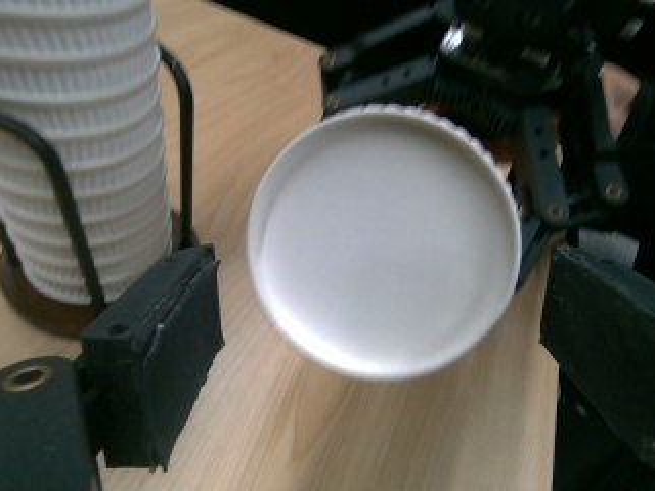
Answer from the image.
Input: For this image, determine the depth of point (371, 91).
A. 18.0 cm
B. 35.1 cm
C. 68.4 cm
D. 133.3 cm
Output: A
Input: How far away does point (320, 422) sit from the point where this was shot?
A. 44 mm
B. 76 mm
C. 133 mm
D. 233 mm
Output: D
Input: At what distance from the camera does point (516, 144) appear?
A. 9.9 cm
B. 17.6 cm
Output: B
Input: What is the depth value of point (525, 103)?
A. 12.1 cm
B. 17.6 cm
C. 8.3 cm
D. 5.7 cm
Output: B
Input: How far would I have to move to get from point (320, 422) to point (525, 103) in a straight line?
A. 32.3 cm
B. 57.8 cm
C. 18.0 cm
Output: C
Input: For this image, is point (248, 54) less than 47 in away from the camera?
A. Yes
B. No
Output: A
